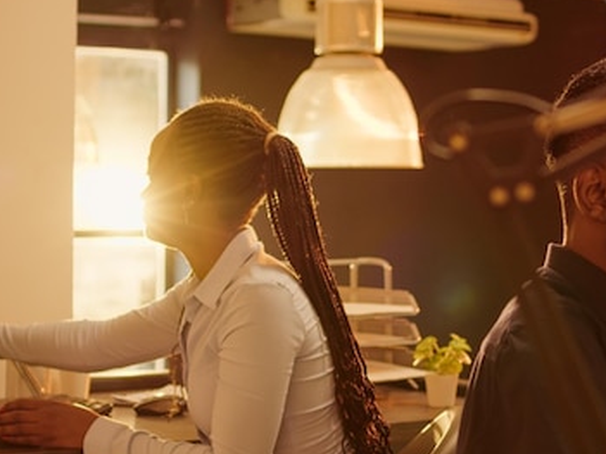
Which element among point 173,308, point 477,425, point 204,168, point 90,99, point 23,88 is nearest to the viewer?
point 477,425

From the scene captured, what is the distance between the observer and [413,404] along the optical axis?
312cm

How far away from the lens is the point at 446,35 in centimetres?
591

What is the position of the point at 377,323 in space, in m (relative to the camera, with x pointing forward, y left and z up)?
(3.57, -0.19, -0.24)

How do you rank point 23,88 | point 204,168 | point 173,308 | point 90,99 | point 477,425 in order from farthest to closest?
point 90,99
point 23,88
point 173,308
point 204,168
point 477,425

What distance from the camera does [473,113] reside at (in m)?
6.73

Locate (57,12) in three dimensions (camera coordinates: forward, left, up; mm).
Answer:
(3048, 531, 464)

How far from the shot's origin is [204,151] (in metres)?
2.10

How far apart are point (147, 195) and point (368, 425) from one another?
48cm

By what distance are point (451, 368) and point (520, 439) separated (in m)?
1.94

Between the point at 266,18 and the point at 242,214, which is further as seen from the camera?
the point at 266,18

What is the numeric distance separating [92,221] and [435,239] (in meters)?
1.82

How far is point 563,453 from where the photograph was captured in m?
1.24

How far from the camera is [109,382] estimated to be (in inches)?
126

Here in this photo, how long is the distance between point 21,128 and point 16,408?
38.8 inches

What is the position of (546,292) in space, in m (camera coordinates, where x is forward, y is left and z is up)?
(0.53, -0.09, -0.02)

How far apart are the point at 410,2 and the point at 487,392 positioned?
4540 millimetres

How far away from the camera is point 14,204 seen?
299 centimetres

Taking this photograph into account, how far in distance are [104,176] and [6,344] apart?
1555 millimetres

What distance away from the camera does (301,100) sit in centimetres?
333

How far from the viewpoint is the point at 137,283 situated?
18.4 feet

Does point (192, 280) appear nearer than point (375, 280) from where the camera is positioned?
Yes

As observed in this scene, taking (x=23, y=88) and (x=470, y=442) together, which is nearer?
(x=470, y=442)
